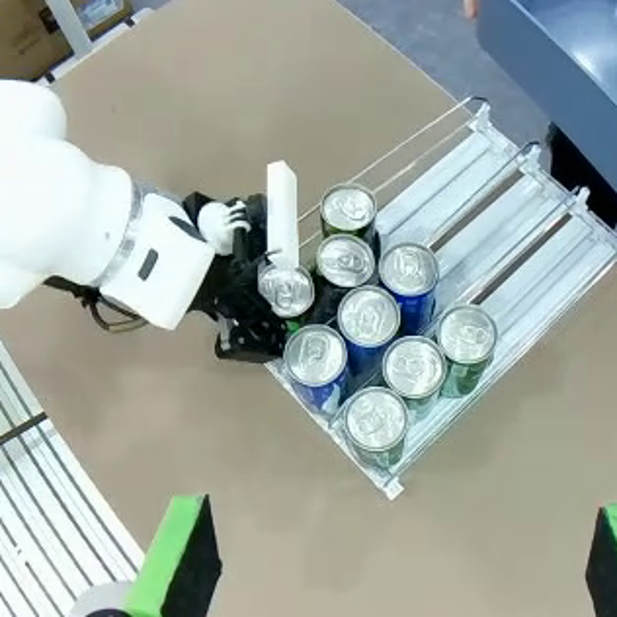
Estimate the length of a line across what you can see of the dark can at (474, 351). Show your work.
True size ≈ 4.0 cm
Edges: (444, 351), (493, 351)
Size in the image = 493 - 444 = 49 px
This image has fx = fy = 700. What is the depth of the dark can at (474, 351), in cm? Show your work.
Distance = focal length · true size / size in the image = 700 · 4.0 / 49 = 57.1 cm
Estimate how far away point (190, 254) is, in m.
0.453
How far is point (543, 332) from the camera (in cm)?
72.2
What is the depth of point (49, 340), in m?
0.724
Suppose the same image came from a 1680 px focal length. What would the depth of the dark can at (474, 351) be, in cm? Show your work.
Distance = focal length · true size / size in the image = 1680 · 4.0 / 49 = 137.1 cm
